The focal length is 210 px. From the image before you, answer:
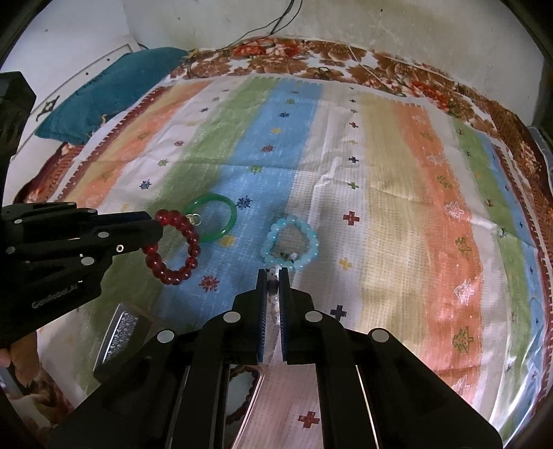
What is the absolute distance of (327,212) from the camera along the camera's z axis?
25.7 centimetres

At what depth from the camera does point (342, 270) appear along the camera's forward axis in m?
0.217

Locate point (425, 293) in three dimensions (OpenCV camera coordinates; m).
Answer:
(0.176, 0.080, 0.196)

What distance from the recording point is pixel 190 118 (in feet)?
1.336

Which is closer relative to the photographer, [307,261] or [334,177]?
[307,261]

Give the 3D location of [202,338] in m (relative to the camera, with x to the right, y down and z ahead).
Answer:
(-0.025, 0.039, 0.063)

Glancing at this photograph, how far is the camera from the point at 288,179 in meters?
0.290

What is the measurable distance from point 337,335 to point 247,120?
0.410m

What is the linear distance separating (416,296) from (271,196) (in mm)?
222

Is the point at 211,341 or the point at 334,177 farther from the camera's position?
the point at 334,177

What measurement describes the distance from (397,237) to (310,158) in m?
0.172

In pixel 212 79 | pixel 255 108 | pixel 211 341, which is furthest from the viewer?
pixel 212 79

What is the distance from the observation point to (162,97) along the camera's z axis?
51.8cm

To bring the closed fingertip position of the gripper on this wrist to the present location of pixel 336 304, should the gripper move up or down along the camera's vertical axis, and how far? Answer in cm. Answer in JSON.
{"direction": "down", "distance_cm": 4.3}

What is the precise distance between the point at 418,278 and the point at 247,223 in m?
0.220

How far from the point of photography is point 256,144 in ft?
1.115

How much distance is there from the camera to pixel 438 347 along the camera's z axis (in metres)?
0.158

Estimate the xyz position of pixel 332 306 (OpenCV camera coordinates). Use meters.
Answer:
(0.057, 0.080, 0.198)

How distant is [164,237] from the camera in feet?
0.828

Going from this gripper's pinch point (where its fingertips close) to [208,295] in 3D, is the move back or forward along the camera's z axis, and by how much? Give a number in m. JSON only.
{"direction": "forward", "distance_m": 0.084}

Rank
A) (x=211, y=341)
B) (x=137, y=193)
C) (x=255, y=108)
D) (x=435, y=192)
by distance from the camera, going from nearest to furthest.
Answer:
(x=211, y=341), (x=435, y=192), (x=137, y=193), (x=255, y=108)

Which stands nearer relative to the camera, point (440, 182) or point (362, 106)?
point (440, 182)

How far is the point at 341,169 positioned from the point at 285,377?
0.903ft

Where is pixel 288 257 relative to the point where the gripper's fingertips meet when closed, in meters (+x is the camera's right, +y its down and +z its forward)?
(0.013, -0.002, 0.100)

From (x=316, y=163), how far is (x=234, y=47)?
760 millimetres

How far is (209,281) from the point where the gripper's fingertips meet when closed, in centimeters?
12.1

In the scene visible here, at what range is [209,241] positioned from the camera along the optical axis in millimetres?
250
